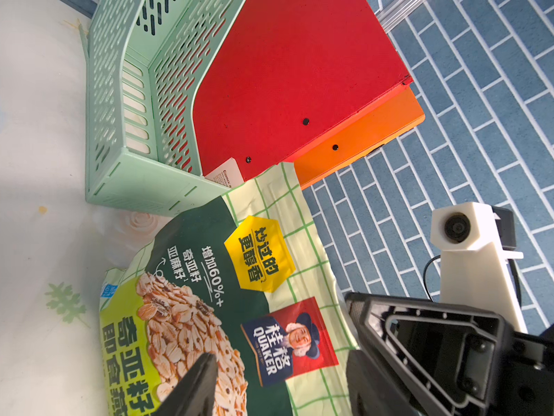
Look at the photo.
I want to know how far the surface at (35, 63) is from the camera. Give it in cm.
27.5 cm.
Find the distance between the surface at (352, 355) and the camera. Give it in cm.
8.4 cm.
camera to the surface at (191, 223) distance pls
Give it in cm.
15.9 cm.
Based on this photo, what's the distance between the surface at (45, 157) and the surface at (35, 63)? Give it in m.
0.114 m.
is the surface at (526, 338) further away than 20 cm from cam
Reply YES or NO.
NO.
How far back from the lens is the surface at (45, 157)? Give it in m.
0.242 m.
